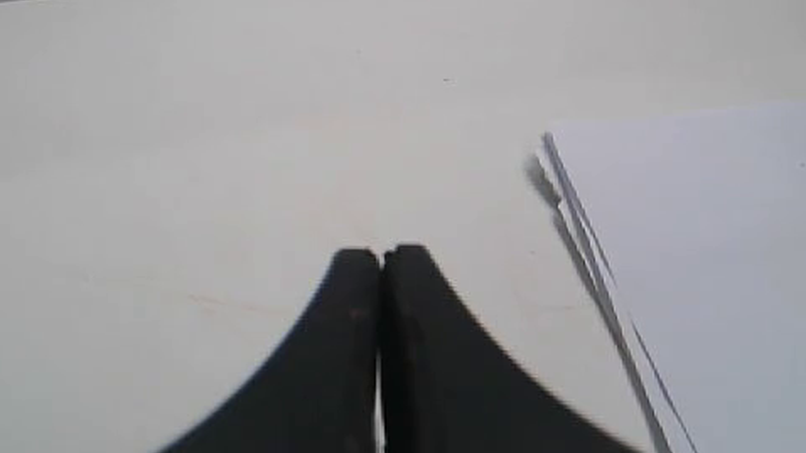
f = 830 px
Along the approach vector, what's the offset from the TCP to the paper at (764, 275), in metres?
It's 0.207 m.
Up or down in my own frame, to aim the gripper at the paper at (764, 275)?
Shift down.
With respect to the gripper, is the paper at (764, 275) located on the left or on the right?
Hmm, right.
